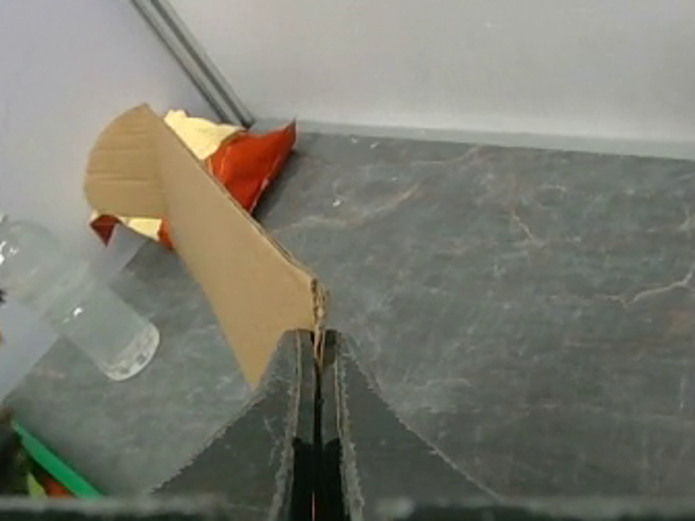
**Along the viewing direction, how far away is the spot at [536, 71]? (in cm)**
66.5 cm

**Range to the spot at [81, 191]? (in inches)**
37.7 in

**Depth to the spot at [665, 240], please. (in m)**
0.547 m

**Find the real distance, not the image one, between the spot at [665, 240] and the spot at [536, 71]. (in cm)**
19.4 cm

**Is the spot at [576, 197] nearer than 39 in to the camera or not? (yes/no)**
yes

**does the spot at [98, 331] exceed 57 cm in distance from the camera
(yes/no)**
yes

